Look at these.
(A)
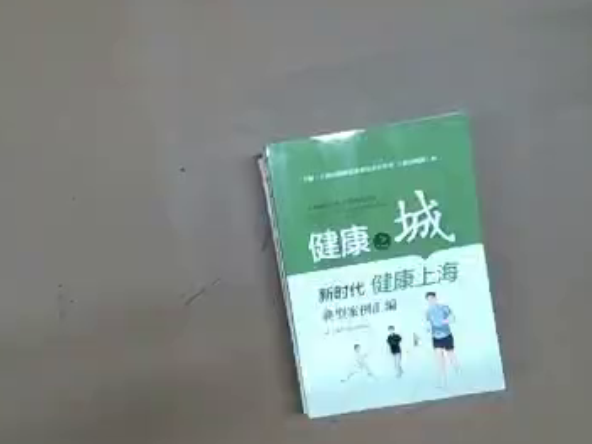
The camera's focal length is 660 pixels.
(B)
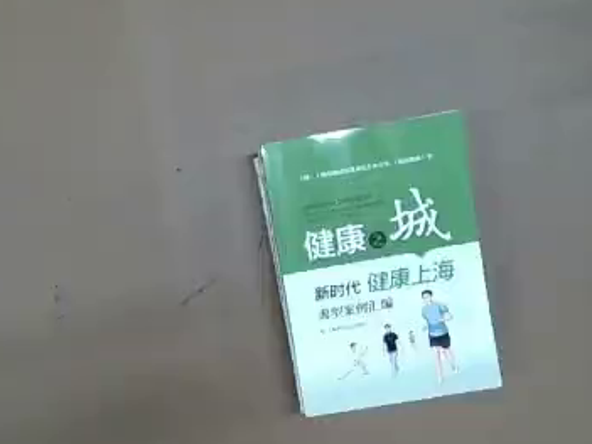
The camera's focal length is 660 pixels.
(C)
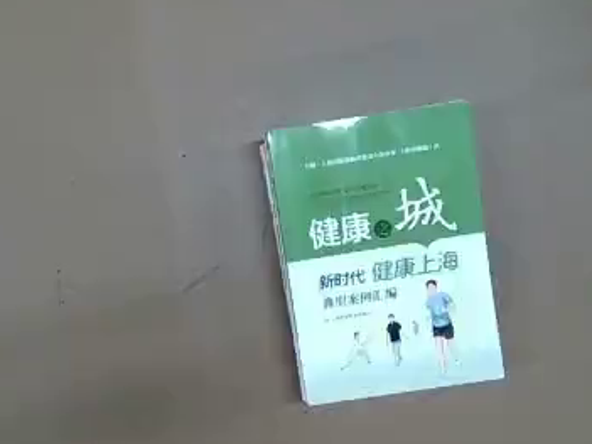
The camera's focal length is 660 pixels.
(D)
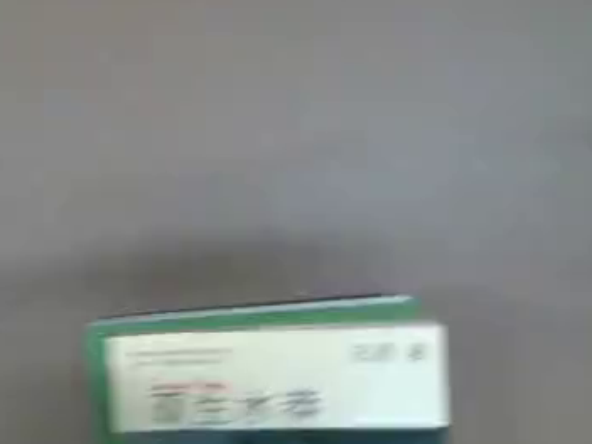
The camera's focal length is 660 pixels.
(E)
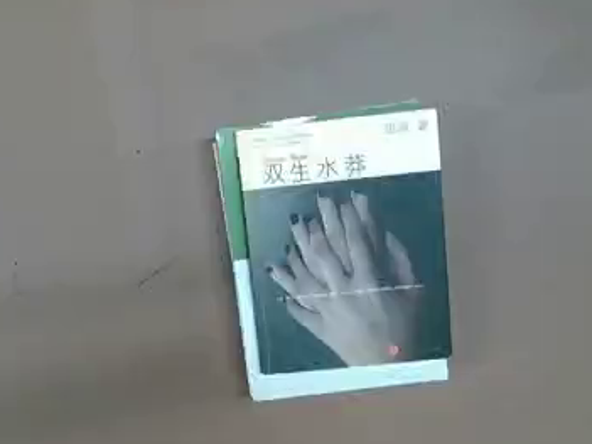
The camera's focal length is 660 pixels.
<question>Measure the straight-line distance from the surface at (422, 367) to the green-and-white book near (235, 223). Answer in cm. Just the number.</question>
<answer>20.6</answer>
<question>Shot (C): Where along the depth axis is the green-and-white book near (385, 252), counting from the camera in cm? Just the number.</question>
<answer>56.8</answer>
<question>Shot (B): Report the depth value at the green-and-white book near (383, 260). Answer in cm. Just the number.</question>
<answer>56.9</answer>
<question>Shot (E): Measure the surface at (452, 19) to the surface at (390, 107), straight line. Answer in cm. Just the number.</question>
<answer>11.5</answer>
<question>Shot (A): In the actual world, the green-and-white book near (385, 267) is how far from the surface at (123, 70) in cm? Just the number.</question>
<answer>29.4</answer>
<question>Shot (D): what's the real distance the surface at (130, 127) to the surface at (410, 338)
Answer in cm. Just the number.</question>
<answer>19.9</answer>
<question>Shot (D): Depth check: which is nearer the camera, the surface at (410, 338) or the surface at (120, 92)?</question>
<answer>surface at (410, 338)</answer>
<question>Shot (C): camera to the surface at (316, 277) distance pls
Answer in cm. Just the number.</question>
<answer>56.2</answer>
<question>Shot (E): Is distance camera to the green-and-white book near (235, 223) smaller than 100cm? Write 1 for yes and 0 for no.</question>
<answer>1</answer>
